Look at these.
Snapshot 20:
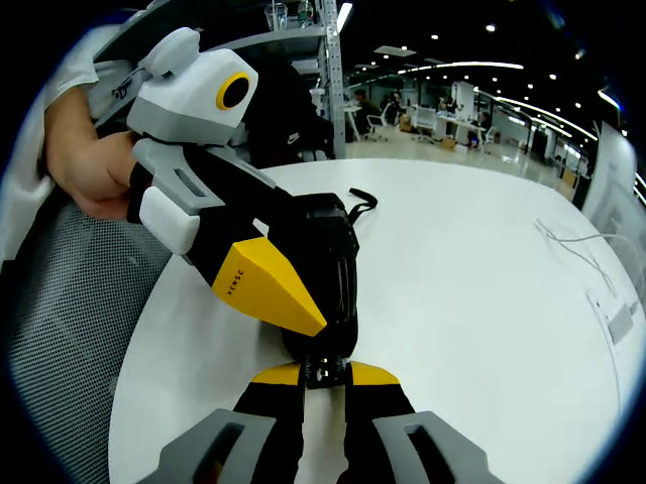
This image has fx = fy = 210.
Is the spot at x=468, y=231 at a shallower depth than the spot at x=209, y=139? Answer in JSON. {"value": false}
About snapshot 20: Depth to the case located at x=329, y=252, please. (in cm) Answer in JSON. {"value_cm": 11.3}
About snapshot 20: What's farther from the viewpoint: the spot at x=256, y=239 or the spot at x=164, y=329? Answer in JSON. {"value": "spot at x=164, y=329"}
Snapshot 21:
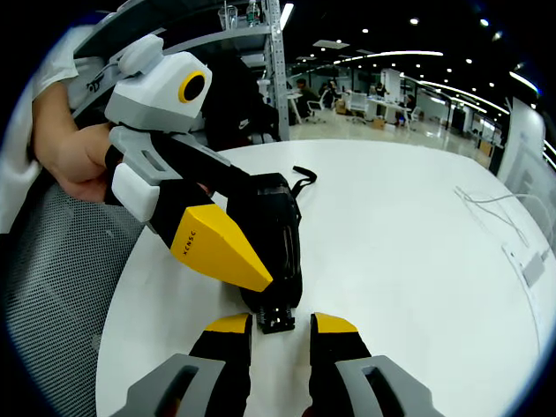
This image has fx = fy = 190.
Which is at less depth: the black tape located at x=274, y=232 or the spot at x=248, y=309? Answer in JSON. {"value": "black tape located at x=274, y=232"}
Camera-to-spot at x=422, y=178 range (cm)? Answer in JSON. {"value_cm": 29.9}
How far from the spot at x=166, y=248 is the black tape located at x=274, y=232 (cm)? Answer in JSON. {"value_cm": 17.1}
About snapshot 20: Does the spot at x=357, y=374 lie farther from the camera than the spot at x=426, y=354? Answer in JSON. {"value": false}
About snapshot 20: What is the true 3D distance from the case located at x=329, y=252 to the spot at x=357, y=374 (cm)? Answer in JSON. {"value_cm": 6.3}
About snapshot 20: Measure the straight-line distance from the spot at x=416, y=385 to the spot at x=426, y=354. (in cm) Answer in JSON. {"value_cm": 2.6}
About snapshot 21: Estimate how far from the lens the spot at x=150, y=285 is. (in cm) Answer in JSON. {"value_cm": 15.7}
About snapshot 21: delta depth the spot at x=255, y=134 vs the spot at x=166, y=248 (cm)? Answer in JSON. {"value_cm": 83.5}
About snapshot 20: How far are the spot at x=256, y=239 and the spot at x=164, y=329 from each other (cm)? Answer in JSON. {"value_cm": 16.3}
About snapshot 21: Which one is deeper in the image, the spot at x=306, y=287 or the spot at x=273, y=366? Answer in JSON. {"value": "spot at x=306, y=287"}
